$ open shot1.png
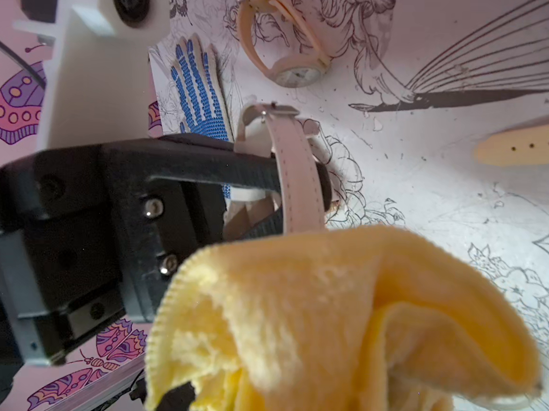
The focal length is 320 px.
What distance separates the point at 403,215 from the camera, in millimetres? Its depth is about 186 mm.
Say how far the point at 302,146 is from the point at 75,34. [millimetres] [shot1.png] Estimated: 96 mm.
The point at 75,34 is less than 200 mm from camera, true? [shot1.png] Yes
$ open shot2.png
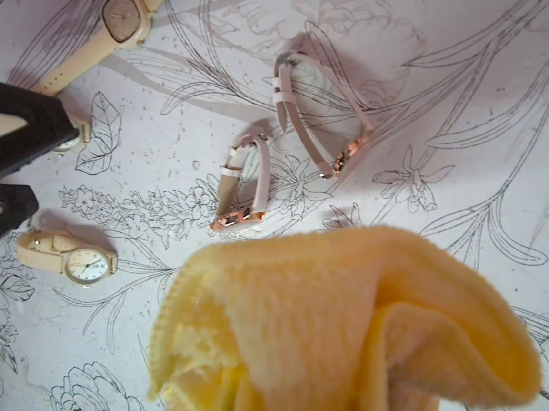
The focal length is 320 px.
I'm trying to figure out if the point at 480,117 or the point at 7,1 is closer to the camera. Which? Should be the point at 480,117.
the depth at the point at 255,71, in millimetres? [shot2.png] I'd say 208 mm.
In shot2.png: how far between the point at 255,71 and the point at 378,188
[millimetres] They're about 106 mm apart.
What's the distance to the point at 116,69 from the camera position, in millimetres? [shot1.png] The depth is 142 mm.
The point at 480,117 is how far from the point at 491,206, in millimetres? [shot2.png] Somewhere around 49 mm.
